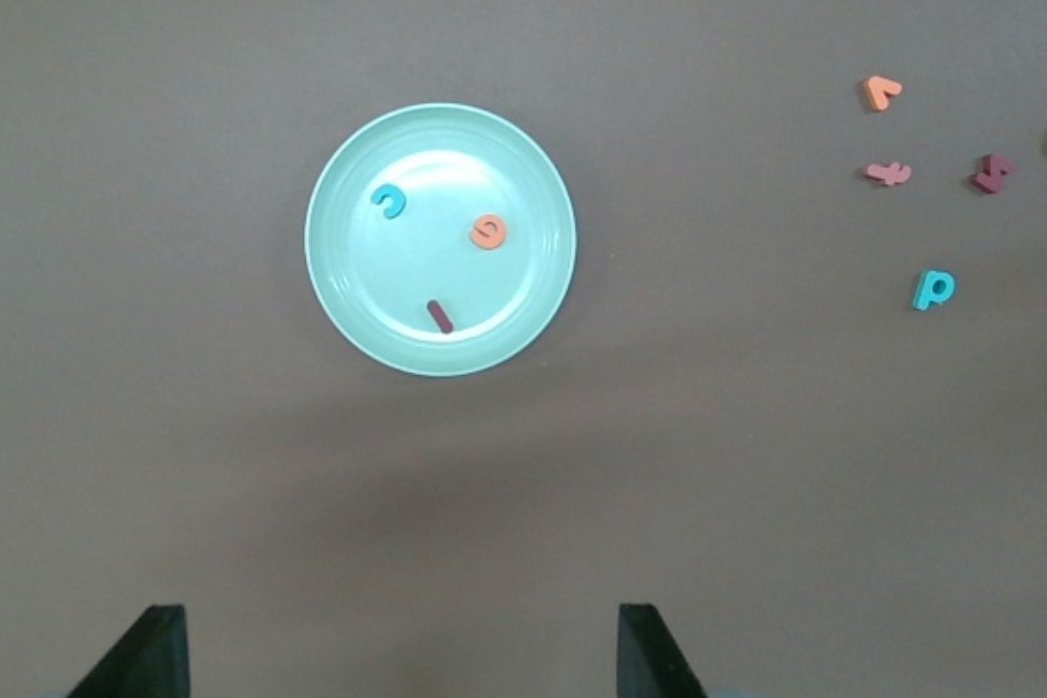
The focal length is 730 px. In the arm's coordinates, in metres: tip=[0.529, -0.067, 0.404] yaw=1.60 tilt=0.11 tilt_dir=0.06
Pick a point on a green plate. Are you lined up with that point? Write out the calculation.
Green plate: pixel (459, 166)
Going straight down, the gripper lands at: (435, 323)
Gap right in the picture: about 0.021 m
Gap up in the picture: about 0.116 m
Picture right, in the arm's axes = (cos(yaw), sin(yaw)) = (cos(1.60), sin(1.60)) = (-0.029, 1.000)
Picture up, in the arm's axes = (-sin(yaw), cos(yaw)) = (-1.000, -0.029)
Move = gap right * picture right + gap up * picture up = 0.021 * (-0.029, 1.000) + 0.116 * (-1.000, -0.029) = (-0.117, 0.018) m
New position = tip + move = (0.529, -0.067) + (-0.117, 0.018) = (0.412, -0.049) m
Length of the move = sqrt((-0.117)^2 + 0.018^2) = 0.118 m
Lined up (within 0.02 m)? 0.118 >= 0.02, so no
